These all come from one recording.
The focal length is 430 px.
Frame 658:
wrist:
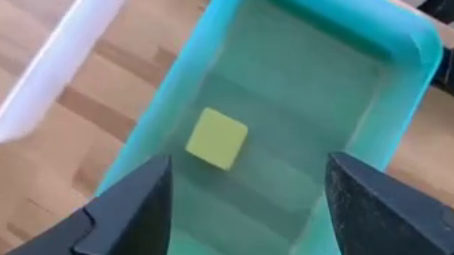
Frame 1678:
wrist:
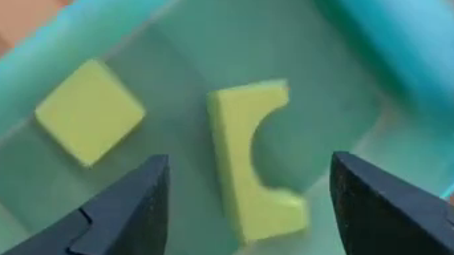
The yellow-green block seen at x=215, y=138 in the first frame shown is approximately 3 centimetres in width.
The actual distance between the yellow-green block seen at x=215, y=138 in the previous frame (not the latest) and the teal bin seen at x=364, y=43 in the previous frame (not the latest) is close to 12 centimetres.
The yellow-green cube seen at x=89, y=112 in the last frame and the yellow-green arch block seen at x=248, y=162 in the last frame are 7 centimetres apart.
